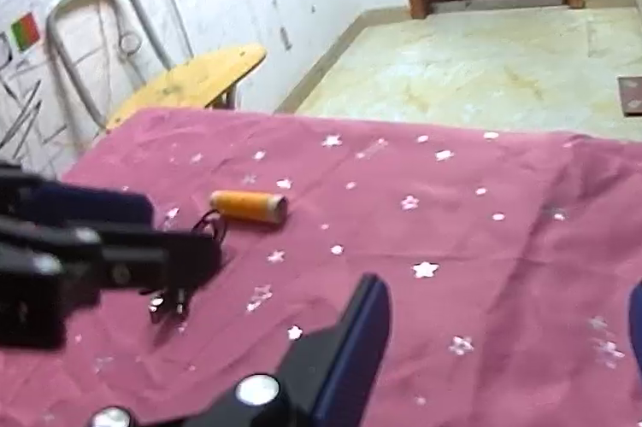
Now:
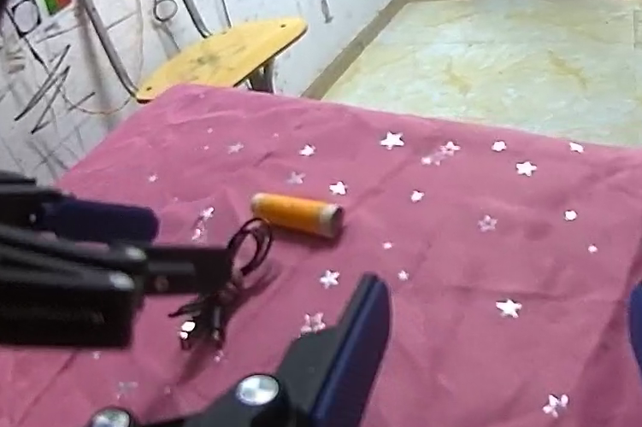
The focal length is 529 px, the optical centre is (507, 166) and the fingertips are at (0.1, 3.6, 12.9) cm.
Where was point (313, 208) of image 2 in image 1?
[262, 199]
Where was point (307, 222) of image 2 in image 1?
[256, 212]
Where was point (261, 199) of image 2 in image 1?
[217, 195]
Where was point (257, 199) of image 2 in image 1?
[214, 196]
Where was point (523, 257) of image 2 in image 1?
[440, 228]
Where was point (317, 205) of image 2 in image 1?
[265, 196]
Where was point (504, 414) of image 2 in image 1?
[417, 354]
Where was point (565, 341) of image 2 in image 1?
[471, 292]
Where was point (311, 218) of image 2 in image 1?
[260, 208]
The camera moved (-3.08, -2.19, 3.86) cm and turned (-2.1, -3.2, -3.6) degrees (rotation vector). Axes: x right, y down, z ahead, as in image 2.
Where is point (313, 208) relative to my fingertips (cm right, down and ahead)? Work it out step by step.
Same point in image 1: (262, 199)
Lens distortion: significant, but it mostly cancels in the depth
Corrected for the turn = (262, 199) rotated by (2.1, 3.2, 3.6) degrees = (296, 165)
Disparity in y = 165 − 208 = -43 px
Pixels from centre = 165 − 166 = -1 px
Depth = (focal length × move down − pixels from centre × move ahead) / disparity = (529 × (-2.19) − (-1) × 3.86) / (-43) = (-1158.51 − (-3.86)) / (-43) = -1154.65 / (-43) = 26.9 cm
Right of the camera ≈ -10.4 cm
Down from the camera ≈ 2.3 cm
Offset = (right, down, depth) − fingertips = (-10.4, 2.3, 26.9) − (0.1, 3.6, 12.9) = (-10.5, -1.3, 14.0) cm
Between the fingers? no
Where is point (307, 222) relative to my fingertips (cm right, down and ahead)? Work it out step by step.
Same point in image 1: (256, 212)
Lens distortion: significant, but it mostly cancels in the depth
Corrected for the turn = (256, 212) rotated by (2.1, 3.2, 3.6) degrees = (290, 177)
Disparity in y = 177 − 222 = -45 px
Pixels from centre = 177 − 166 = 11 px
Depth = (focal length × move down − pixels from centre × move ahead) / disparity = (529 × (-2.19) − 11 × 3.86) / (-45) = (-1158.51 − 42.46) / (-45) = -1200.97 / (-45) = 26.7 cm
Right of the camera ≈ -10.7 cm
Down from the camera ≈ 3.0 cm
Offset = (right, down, depth) − fingertips = (-10.7, 3.0, 26.7) − (0.1, 3.6, 12.9) = (-10.8, -0.6, 13.8) cm
Between the fingers? no
